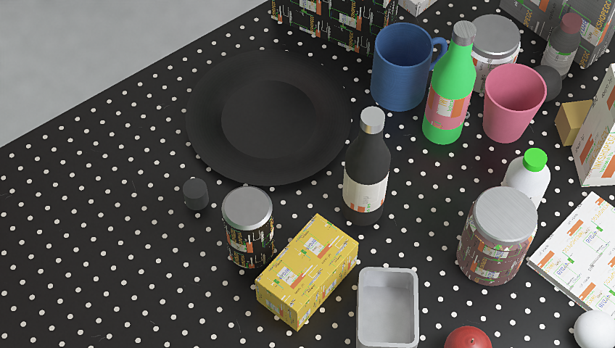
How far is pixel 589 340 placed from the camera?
1168 mm

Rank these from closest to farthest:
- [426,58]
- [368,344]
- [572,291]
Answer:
[368,344] → [572,291] → [426,58]

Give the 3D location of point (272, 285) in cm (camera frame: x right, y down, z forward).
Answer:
(-4.6, 14.4, 117.9)

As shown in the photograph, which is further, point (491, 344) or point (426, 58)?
point (426, 58)

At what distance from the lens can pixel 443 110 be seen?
4.270ft

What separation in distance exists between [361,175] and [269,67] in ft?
1.08

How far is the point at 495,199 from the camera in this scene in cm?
117.1

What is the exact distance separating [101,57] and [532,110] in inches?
61.64

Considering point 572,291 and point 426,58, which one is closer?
point 572,291

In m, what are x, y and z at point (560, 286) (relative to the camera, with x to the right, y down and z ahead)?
(0.347, 0.154, 1.246)

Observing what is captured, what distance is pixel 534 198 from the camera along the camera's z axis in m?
1.24

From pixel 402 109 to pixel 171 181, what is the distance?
36.9 centimetres

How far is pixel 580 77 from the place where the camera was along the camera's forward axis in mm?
1441

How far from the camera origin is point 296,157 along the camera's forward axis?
1351 mm

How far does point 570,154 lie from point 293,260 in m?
0.47

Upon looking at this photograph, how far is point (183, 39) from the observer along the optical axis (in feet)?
8.48

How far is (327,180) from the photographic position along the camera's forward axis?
52.76 inches
